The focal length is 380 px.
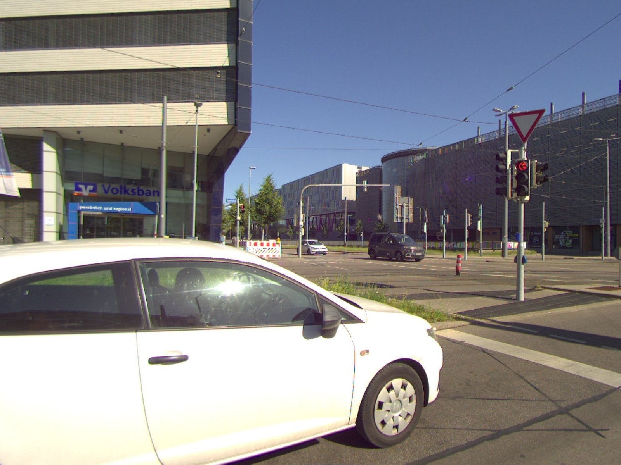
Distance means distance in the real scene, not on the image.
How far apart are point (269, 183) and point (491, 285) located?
2841cm

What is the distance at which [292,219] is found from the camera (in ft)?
92.7

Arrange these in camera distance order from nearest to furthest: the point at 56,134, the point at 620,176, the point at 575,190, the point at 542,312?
the point at 542,312 → the point at 56,134 → the point at 620,176 → the point at 575,190

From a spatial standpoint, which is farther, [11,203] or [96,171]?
[96,171]

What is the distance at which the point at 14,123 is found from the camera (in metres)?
27.5

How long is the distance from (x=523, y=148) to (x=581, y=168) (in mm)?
64017

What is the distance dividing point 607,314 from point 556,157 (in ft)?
227

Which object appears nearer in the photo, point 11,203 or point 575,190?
point 11,203

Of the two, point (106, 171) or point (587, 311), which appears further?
point (106, 171)

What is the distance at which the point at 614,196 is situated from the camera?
5445 centimetres

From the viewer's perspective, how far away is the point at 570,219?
60.4 meters

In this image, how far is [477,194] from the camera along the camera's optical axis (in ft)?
255

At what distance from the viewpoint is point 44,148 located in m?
27.9

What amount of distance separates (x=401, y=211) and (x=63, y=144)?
27617 mm

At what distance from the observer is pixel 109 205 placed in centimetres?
2923

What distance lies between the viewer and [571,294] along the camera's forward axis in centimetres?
904

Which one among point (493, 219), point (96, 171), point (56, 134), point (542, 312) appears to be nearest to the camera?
point (542, 312)

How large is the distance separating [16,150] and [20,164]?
968 mm

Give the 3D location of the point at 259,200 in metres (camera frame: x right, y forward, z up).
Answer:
(-4.69, 36.08, 2.87)

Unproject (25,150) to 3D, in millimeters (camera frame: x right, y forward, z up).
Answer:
(-20874, 29685, 5792)

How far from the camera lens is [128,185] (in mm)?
31948

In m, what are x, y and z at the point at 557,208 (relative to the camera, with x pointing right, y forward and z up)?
(42.14, 62.41, 3.92)

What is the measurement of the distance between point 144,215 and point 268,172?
11924 mm
